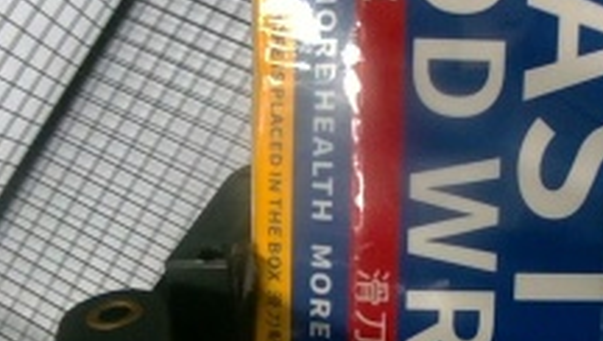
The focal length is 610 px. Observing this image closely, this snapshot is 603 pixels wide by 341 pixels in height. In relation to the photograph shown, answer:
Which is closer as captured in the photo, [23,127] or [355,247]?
[355,247]

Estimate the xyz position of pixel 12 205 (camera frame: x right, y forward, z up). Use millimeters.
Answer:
(-152, 347, -19)

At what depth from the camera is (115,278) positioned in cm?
32.6

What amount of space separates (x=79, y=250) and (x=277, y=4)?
0.989 ft

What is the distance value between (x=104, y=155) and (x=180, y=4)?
0.094m

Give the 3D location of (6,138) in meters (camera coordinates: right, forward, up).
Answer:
(-0.158, 0.353, 0.017)

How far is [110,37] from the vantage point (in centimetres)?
35.9

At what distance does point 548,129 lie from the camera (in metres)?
0.053

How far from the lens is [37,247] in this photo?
0.339 meters

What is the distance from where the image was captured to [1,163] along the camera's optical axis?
13.88 inches

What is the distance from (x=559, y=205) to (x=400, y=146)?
0.016 meters

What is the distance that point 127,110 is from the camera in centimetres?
34.6

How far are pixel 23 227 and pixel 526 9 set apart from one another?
0.336m

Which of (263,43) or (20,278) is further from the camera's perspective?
(20,278)

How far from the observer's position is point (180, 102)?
340mm

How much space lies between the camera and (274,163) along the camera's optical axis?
0.201 ft

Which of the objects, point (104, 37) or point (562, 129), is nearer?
point (562, 129)

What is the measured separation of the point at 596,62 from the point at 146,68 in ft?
1.050

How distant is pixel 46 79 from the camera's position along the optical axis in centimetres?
35.5

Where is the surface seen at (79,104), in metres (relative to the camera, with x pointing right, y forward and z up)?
(-0.120, 0.353, 0.036)
